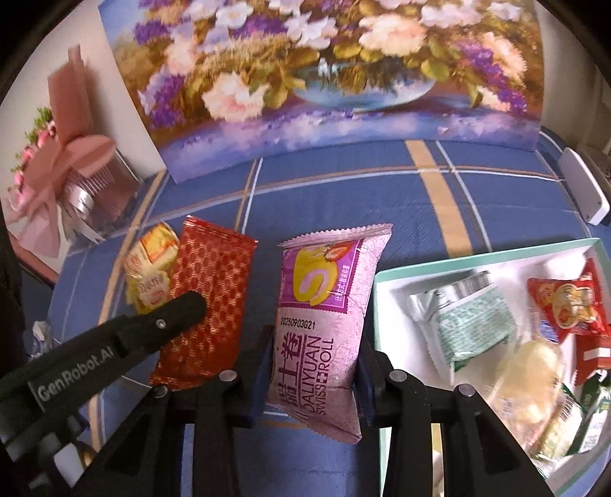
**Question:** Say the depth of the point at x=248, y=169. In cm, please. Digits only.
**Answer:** 28.3

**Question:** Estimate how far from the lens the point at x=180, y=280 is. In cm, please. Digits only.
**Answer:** 13.2

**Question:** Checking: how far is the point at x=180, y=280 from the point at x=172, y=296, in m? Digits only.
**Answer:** 0.012

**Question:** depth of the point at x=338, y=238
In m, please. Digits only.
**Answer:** 0.109

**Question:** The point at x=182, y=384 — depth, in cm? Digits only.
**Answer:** 11.2

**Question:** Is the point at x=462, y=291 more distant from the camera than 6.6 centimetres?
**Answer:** yes

